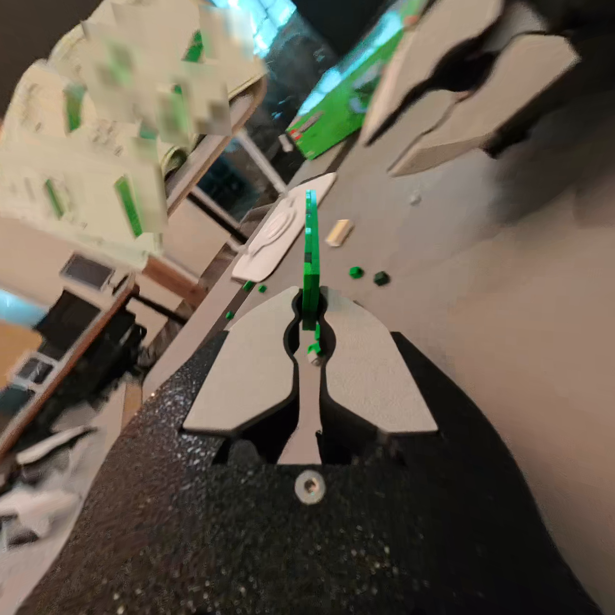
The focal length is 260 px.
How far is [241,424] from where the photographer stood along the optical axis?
0.211 feet

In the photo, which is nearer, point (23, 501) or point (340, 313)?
point (340, 313)

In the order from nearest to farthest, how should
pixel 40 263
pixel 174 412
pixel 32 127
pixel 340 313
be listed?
pixel 174 412 → pixel 340 313 → pixel 32 127 → pixel 40 263

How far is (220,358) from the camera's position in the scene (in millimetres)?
84

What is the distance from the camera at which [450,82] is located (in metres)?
0.161

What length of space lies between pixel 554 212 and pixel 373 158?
0.881ft

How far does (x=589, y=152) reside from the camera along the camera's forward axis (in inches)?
6.37

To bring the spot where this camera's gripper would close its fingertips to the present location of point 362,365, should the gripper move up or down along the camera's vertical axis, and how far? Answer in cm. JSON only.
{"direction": "down", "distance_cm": 2.7}

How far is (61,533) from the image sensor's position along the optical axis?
308 mm

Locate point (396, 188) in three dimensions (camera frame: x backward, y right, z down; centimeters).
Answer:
(-28.6, 9.9, -13.2)

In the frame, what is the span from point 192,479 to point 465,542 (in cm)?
5.0

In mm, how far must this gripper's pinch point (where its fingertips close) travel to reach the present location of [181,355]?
396

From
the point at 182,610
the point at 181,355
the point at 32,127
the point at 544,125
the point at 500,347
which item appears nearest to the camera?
the point at 182,610

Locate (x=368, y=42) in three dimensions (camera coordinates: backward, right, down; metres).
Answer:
(-0.435, 0.103, -0.447)

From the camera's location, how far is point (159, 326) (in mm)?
3583

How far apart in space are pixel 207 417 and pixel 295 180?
0.602 meters

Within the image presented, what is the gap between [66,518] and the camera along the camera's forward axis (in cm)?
32.1

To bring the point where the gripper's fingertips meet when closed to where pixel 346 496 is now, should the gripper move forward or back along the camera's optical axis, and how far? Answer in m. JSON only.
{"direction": "back", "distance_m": 0.096}

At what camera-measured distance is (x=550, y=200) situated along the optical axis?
0.162m

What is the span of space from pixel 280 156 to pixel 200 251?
1684 mm

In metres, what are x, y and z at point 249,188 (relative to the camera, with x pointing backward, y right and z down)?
(-3.798, -0.860, -1.752)

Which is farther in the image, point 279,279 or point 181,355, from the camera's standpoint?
point 181,355

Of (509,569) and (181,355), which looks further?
(181,355)

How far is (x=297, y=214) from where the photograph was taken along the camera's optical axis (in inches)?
17.34

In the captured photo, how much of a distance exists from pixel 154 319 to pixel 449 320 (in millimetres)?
4020

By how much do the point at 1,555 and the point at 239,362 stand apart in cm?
34.8

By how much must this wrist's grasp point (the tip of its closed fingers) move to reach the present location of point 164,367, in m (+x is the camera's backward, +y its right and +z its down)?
(-0.337, -0.266, 0.120)
